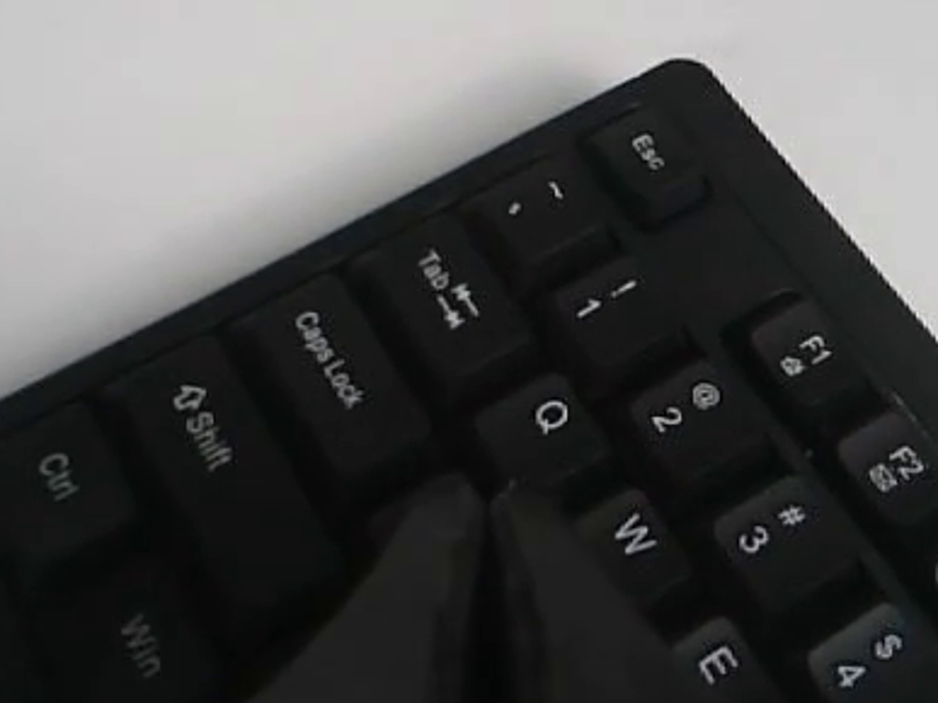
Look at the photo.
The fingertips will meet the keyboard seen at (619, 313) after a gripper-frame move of 20mm to the right, 14mm up and 55mm forward.
